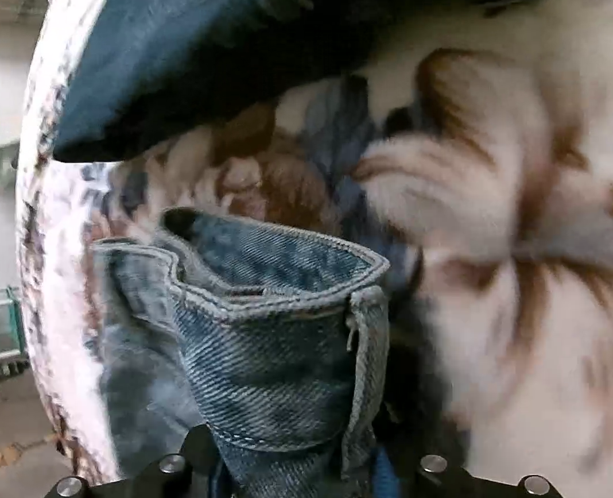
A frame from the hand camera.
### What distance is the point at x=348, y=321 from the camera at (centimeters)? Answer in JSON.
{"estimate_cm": 7}

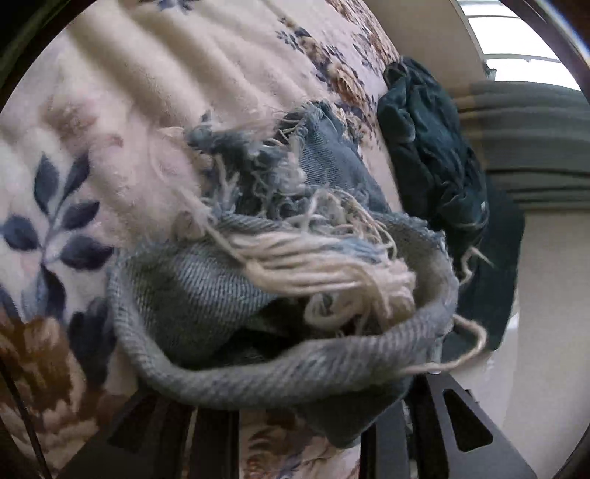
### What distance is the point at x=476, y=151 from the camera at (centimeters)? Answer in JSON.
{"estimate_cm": 65}

